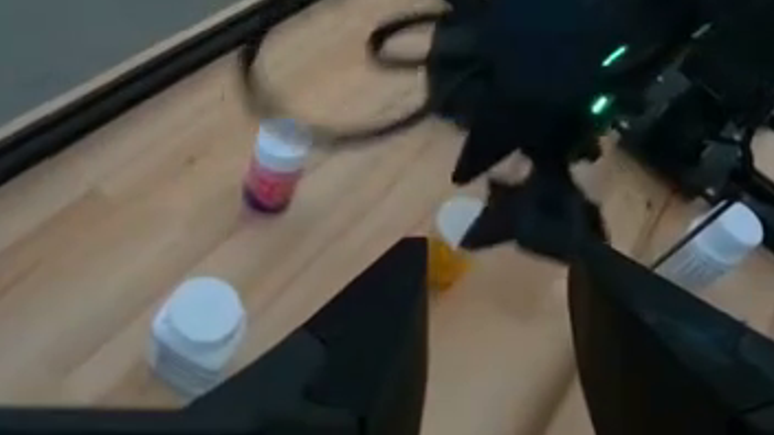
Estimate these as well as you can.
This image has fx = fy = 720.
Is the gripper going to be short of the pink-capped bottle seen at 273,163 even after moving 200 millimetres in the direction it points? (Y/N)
Y
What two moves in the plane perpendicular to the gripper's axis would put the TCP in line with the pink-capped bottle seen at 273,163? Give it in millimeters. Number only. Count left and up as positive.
+126, -119
